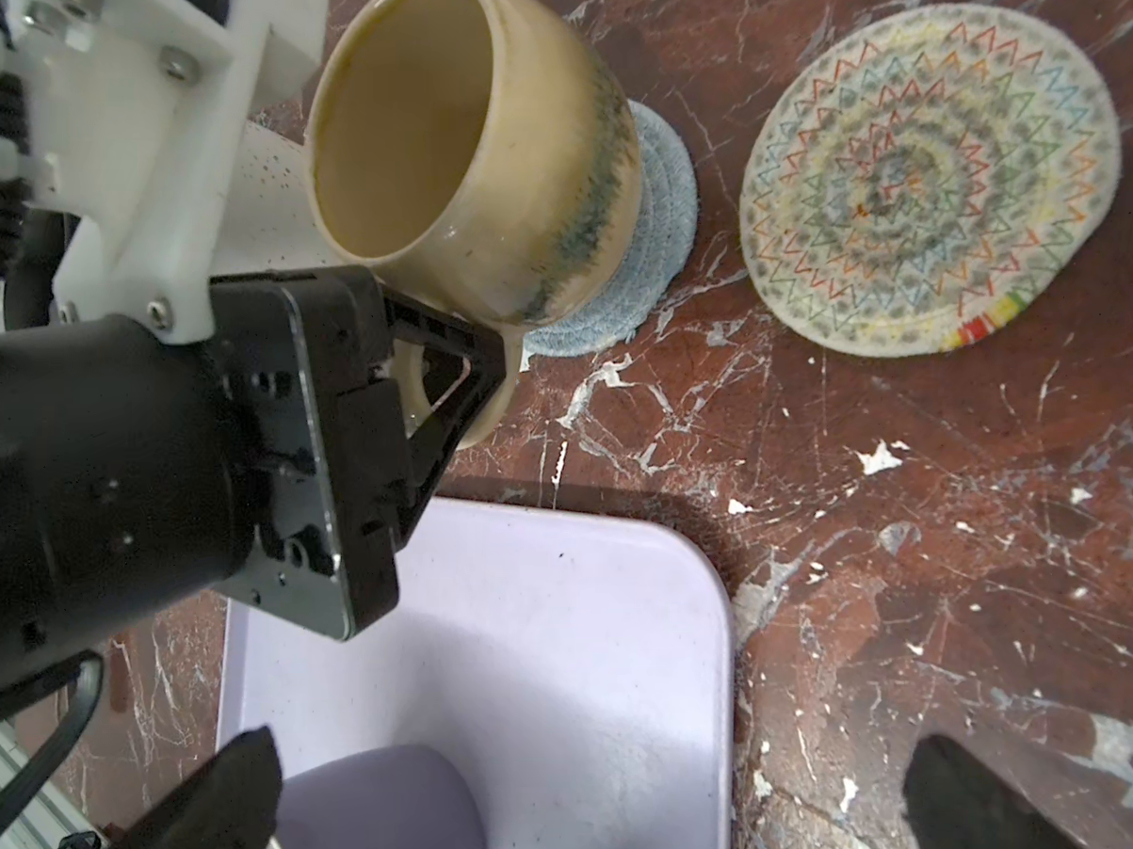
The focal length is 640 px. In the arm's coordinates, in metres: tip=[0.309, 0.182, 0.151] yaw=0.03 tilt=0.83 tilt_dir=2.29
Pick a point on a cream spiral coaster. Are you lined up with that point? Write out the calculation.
Cream spiral coaster: at (930, 182)
Where the gripper would land, going straight down: (819, 612)
Error right in the picture ≈ 0.042 m
Error up in the picture ≈ 0.127 m
Picture right, in the arm's axes = (cos(yaw), sin(yaw)) = (cos(0.03), sin(0.03)) = (1.000, 0.030)
Picture up, in the arm's axes = (-sin(yaw), cos(yaw)) = (-0.030, 1.000)
Move = error right * picture right + error up * picture up = 0.042 * (1.000, 0.030) + 0.127 * (-0.030, 1.000) = (0.038, 0.128) m
New position = tip + move = (0.309, 0.182) + (0.038, 0.128) = (0.347, 0.310) m
Distance to move = sqrt(0.038^2 + 0.128^2) = 0.134 m
Lined up (within 0.02 m)? 0.134 >= 0.02, so no
